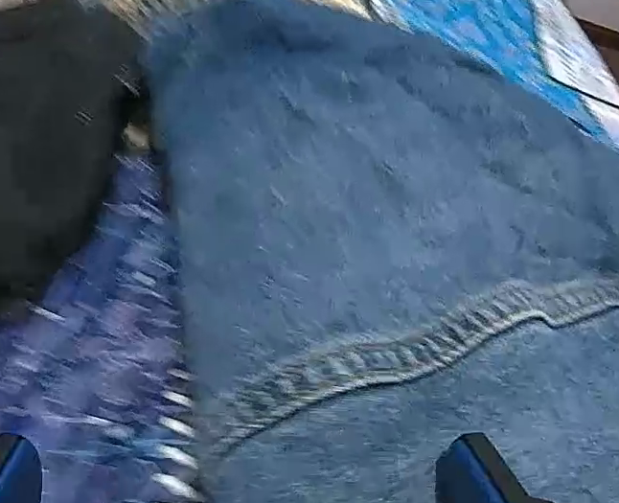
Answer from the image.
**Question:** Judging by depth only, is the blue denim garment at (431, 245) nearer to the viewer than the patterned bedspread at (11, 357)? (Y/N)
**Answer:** Y

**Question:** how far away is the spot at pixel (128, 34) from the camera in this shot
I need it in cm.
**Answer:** around 25.8 centimetres

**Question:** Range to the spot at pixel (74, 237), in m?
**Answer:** around 0.221 metres

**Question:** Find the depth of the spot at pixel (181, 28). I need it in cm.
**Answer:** around 22.7 centimetres

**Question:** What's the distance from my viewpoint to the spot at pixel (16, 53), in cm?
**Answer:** around 24.5 centimetres

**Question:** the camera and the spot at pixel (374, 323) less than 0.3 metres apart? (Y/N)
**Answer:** Y

